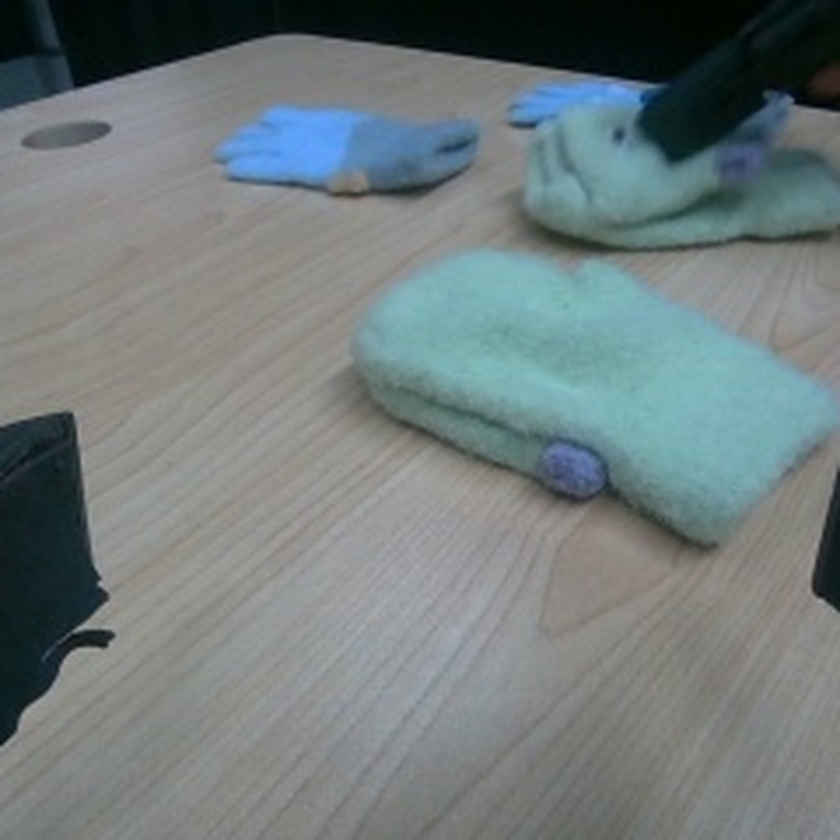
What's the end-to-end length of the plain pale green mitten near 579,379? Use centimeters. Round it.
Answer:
11 cm
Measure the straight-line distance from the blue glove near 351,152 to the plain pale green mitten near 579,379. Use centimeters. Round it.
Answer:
21 cm
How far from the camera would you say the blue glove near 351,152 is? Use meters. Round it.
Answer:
0.35 m
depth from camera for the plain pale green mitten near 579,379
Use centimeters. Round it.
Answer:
19 cm
